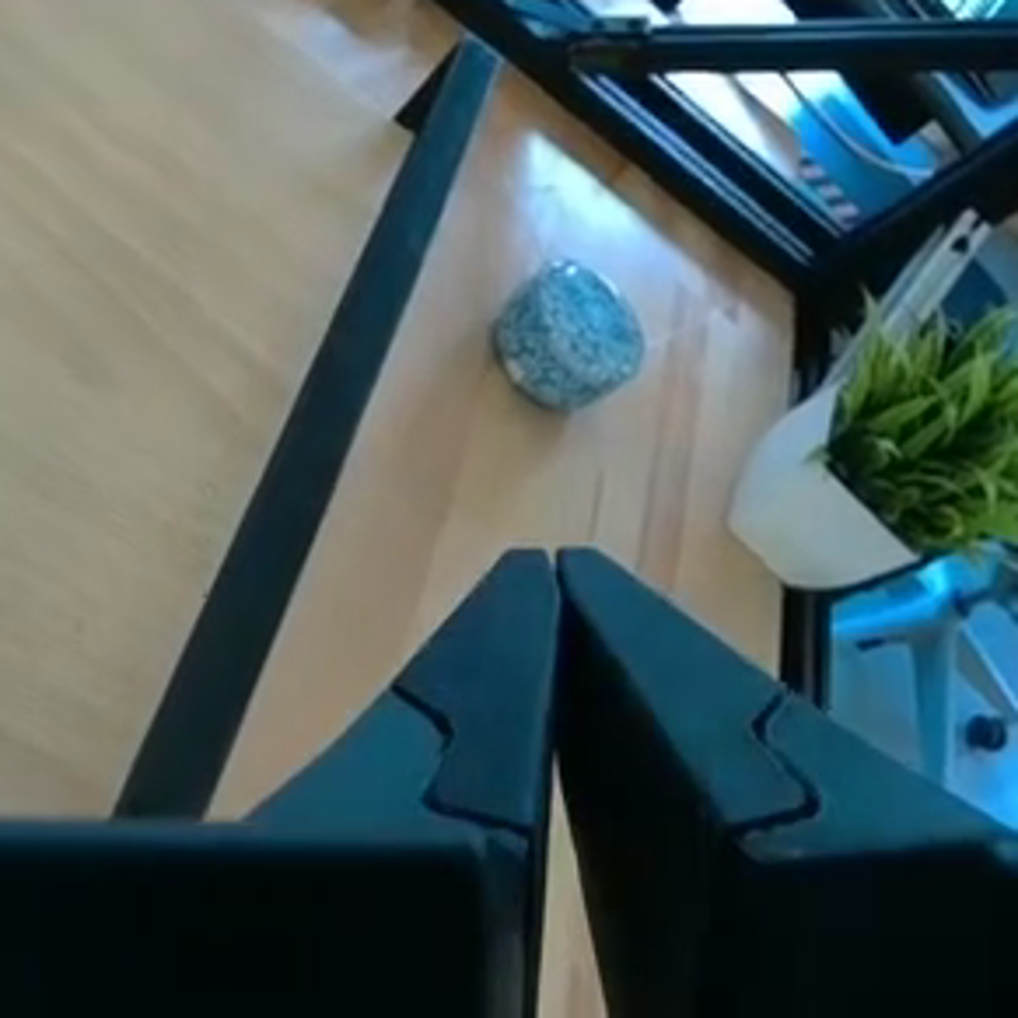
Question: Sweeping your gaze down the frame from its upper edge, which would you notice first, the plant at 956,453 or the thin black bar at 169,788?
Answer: the plant

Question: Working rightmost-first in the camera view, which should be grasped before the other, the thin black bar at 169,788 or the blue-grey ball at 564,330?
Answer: the blue-grey ball

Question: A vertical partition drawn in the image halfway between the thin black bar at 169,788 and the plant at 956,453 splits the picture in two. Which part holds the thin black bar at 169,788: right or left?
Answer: left

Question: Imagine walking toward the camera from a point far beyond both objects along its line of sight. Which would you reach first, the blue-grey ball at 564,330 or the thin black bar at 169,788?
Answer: the blue-grey ball

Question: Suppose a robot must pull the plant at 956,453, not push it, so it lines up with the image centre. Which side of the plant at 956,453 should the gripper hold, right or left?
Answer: left

